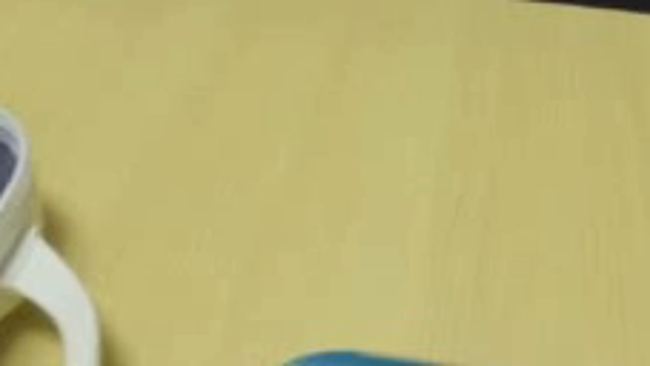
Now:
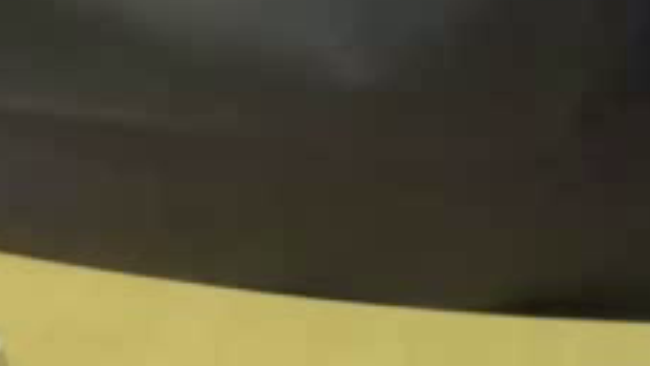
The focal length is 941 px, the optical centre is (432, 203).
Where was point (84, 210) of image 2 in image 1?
out of view
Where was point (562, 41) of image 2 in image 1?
out of view
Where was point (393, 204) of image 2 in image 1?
out of view
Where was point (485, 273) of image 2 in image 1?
out of view
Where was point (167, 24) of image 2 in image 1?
out of view
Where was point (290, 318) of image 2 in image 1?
[319, 7]
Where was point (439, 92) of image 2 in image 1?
out of view
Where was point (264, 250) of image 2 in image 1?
out of view
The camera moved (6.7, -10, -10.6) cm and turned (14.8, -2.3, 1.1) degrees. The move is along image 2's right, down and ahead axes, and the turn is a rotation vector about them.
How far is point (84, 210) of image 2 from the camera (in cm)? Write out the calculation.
Same point in image 1: out of view, so can't triangulate
Estimated depth ≈ 82.3 cm
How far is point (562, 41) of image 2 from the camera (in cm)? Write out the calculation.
Same point in image 1: out of view, so can't triangulate
Estimated depth ≈ 69.7 cm
